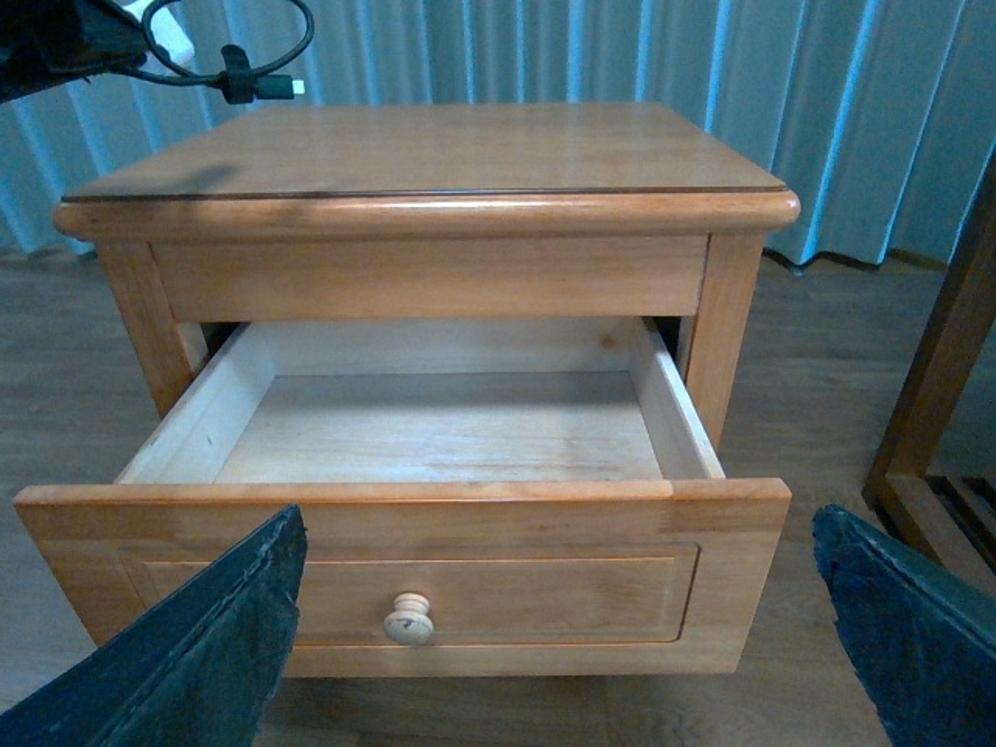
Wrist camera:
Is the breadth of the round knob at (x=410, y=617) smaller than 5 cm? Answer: yes
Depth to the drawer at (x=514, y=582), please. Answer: approx. 31.8 cm
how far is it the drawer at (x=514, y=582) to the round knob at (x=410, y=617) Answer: approx. 5.5 cm
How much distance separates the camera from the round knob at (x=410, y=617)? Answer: approx. 30.6 cm
